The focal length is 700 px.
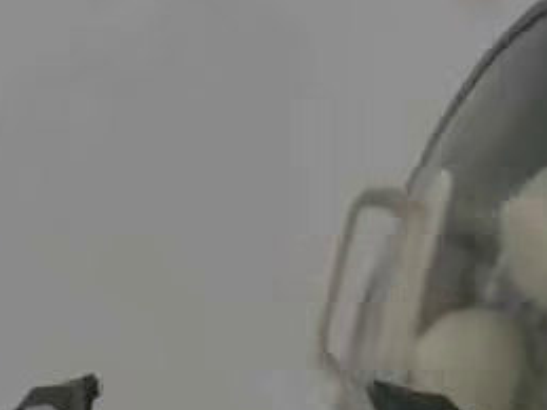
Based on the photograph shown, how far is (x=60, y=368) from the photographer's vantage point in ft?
1.916

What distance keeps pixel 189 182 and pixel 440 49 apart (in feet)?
0.926

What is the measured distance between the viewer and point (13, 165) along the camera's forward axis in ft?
2.031

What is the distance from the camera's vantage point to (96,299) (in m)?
0.603

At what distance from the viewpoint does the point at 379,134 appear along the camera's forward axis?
0.676m

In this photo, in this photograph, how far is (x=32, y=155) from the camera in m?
0.624

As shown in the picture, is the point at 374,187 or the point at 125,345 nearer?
the point at 125,345

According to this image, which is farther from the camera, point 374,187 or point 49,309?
point 374,187

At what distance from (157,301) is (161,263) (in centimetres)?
3.4

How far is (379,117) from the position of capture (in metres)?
0.680

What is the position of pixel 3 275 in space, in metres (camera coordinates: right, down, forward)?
(-0.240, 0.062, 0.595)

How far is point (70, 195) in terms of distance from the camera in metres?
0.621

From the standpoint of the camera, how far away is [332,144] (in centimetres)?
66.7

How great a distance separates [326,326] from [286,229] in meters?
0.094

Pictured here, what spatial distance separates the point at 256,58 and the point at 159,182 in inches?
6.08

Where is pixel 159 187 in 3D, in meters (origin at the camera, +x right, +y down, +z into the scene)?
(-0.106, -0.016, 0.635)
